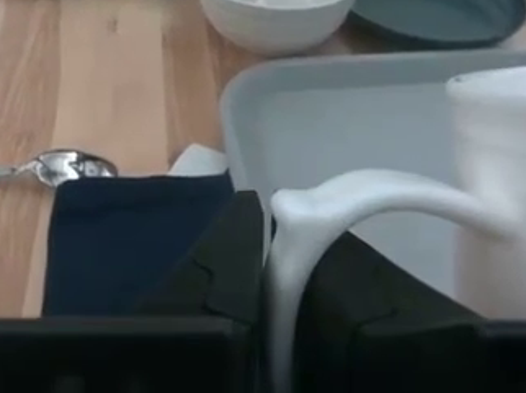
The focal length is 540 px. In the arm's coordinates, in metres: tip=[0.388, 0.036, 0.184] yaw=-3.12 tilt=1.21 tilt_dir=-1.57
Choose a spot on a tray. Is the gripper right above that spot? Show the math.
Tray: at (330, 116)
Going straight down, the gripper lands: below the image
Offset right in the image ≈ 0.092 m
Offset up in the image ≈ 0.258 m
Image right, in the arm's axes = (cos(yaw), sin(yaw)) = (cos(-3.12), sin(-3.12)) = (-1.000, -0.022)
Image up, in the arm's axes = (-sin(yaw), cos(yaw)) = (0.022, -1.000)
Move = offset right × image right + offset up × image up = 0.092 × (-1.000, -0.022) + 0.258 × (0.022, -1.000) = (-0.086, -0.260) m
Target = tip + move = (0.388, 0.036) + (-0.086, -0.260) = (0.302, -0.224) m
Distance to move = √((-0.086)² + (-0.260)²) = 0.274 m
Lined up (within 0.02 m)? 0.274 ≥ 0.02, so no
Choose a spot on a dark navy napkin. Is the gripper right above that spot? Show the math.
Dark navy napkin: at (131, 222)
Going straight down, the gripper lands: below the image
Offset right in the image ≈ -0.054 m
Offset up in the image ≈ 0.139 m
Image right, in the arm's axes = (cos(yaw), sin(yaw)) = (cos(-3.12), sin(-3.12)) = (-1.000, -0.022)
Image up, in the arm's axes = (-sin(yaw), cos(yaw)) = (0.022, -1.000)
Move = offset right × image right + offset up × image up = -0.054 × (-1.000, -0.022) + 0.139 × (0.022, -1.000) = (0.057, -0.138) m
Target = tip + move = (0.388, 0.036) + (0.057, -0.138) = (0.445, -0.102) m
Distance to move = √(0.057² + (-0.138)²) = 0.149 m
Lined up (within 0.02 m)? 0.149 ≥ 0.02, so no
